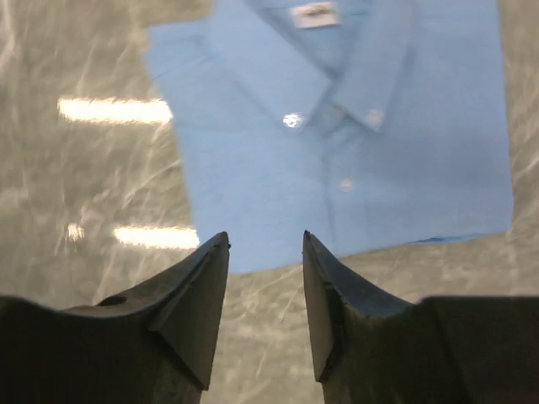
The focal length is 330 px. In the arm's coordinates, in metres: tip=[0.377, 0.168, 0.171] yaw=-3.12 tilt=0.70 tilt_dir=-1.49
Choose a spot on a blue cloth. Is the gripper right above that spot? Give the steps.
Blue cloth: pixel (396, 157)
Spot straight below the gripper: (279, 195)
Offset right in the picture ≈ 0.095 m
Offset up in the picture ≈ 0.031 m
Picture right, in the arm's axes = (cos(yaw), sin(yaw)) = (cos(-3.12), sin(-3.12)) = (-1.000, -0.022)
Picture up, in the arm's axes = (-sin(yaw), cos(yaw)) = (0.022, -1.000)
Move = offset right × picture right + offset up × picture up = 0.095 × (-1.000, -0.022) + 0.031 × (0.022, -1.000) = (-0.094, -0.033) m
Goal = tip + move = (0.377, 0.168) + (-0.094, -0.033) = (0.283, 0.135) m
Distance to move = √((-0.094)² + (-0.033)²) = 0.100 m
Lined up (within 0.02 m)? 0.100 ≥ 0.02, so no
